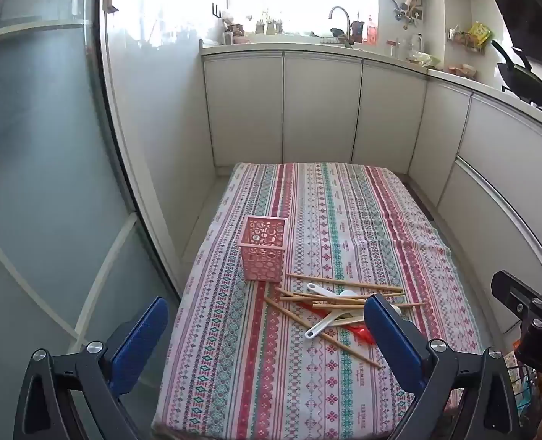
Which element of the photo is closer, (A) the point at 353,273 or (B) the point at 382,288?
(B) the point at 382,288

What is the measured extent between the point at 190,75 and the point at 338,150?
888 mm

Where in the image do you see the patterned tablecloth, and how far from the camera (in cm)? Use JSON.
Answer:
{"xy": [335, 212], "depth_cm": 62.0}

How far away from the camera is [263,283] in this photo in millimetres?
440

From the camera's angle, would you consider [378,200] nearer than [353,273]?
No

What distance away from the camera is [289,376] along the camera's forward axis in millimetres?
300

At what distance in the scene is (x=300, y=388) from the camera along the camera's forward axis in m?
0.28

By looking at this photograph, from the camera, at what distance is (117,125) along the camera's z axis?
0.31 metres

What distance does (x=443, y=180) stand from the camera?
95.7 cm

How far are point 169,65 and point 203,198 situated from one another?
70.3 centimetres

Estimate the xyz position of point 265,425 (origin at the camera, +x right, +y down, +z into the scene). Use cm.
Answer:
(-0.6, 28.8, 23.6)

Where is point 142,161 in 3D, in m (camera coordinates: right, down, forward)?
(-0.253, -0.118, 0.406)

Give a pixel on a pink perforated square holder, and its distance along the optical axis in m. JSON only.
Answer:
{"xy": [263, 248], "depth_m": 0.374}

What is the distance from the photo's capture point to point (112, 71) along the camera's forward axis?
0.26 m

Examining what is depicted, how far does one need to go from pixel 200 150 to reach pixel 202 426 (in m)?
1.13

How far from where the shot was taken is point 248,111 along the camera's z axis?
3.805 ft

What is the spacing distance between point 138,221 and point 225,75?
96.9 centimetres

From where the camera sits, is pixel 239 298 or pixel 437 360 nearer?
pixel 437 360

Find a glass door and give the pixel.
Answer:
(37, 151)

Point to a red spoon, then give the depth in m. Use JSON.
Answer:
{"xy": [359, 332], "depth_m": 0.350}

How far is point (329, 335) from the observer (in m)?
0.35
